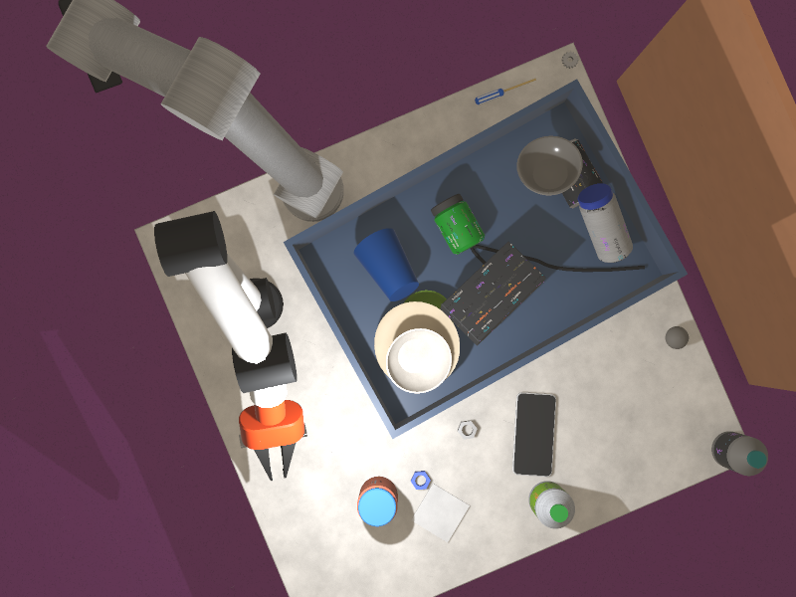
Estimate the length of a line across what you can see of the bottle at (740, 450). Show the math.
Real size ≈ 6.7 cm
Opposite edges: (734, 470), (746, 434)
Size in pixels = √((746 - 734)² + (470 - 434)²) = 38 px
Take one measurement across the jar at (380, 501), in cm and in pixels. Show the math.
Real size ≈ 6.9 cm
Opposite edges: (357, 501), (397, 501)
Size in pixels = 397 - 357 = 40 px
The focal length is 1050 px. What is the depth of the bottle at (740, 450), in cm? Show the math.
Distance = focal length × real size / size in pixels = 1050 × 6.7 / 38 = 185.1 cm
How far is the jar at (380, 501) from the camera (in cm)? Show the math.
Distance = focal length × real size / size in pixels = 1050 × 6.9 / 40 = 181.1 cm
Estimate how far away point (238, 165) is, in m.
2.790
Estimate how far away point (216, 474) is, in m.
2.765
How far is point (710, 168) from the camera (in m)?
2.375
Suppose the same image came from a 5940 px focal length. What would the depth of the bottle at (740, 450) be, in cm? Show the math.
Distance = focal length × real size / size in pixels = 5940 × 6.7 / 38 = 1047.3 cm
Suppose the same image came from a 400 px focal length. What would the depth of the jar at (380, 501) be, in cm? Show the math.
Distance = focal length × real size / size in pixels = 400 × 6.9 / 40 = 69.0 cm
